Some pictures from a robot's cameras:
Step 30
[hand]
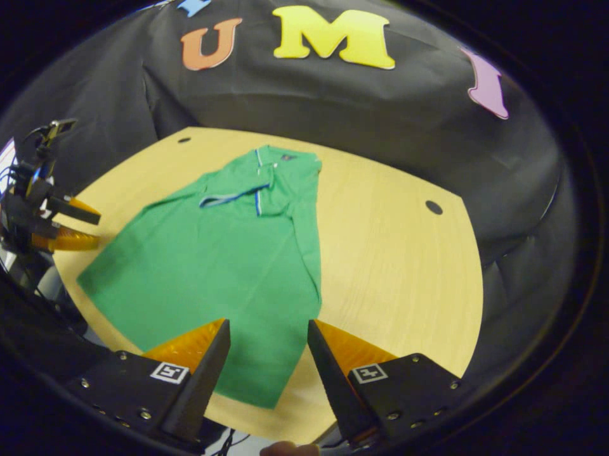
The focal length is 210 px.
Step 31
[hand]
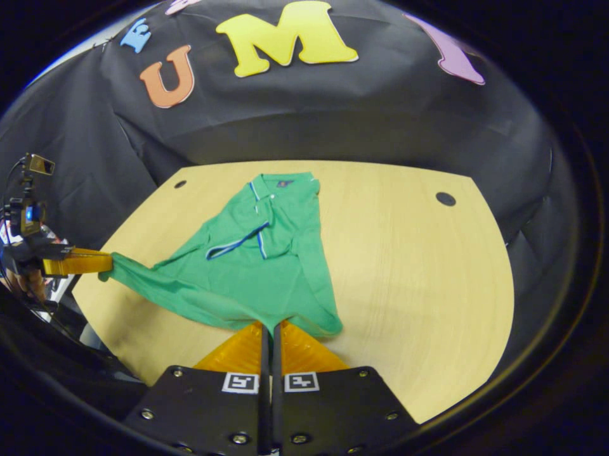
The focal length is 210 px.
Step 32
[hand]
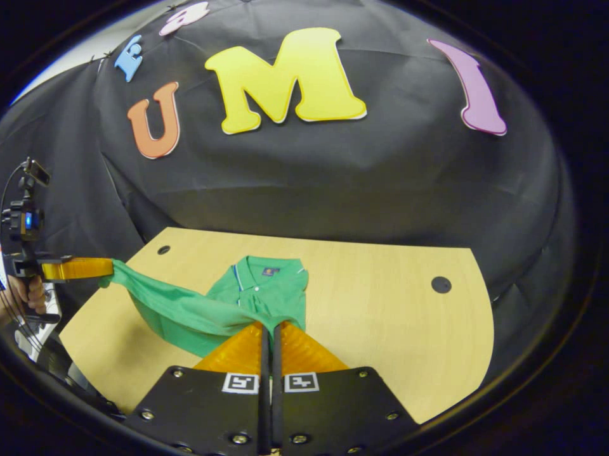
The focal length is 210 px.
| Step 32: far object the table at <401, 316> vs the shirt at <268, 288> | shirt |
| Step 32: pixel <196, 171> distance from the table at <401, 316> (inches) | 26.8 |
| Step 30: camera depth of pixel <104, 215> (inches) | 12.2 |
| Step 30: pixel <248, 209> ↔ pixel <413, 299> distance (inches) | 13.6 |
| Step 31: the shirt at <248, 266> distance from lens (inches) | 13.7 |
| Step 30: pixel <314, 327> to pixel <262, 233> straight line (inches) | 9.0 |
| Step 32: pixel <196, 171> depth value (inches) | 20.9 |
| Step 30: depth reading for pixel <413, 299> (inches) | 10.8 |
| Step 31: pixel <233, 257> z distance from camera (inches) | 14.4 |
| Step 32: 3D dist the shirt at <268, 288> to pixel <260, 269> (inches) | 3.2 |
